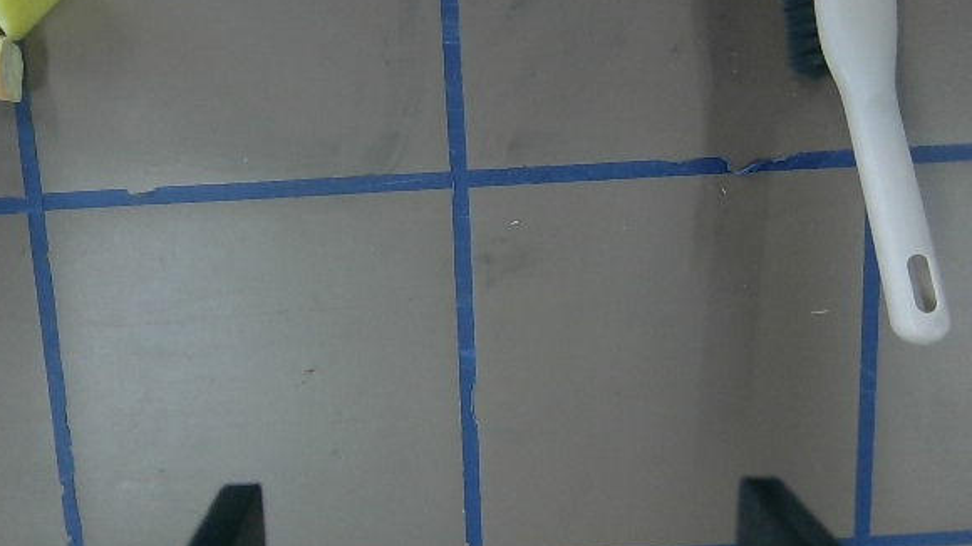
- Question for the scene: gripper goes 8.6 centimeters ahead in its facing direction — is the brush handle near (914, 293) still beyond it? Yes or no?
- Yes
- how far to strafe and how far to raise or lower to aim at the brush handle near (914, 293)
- 21.2 centimeters to the right / 0.3 centimeters up
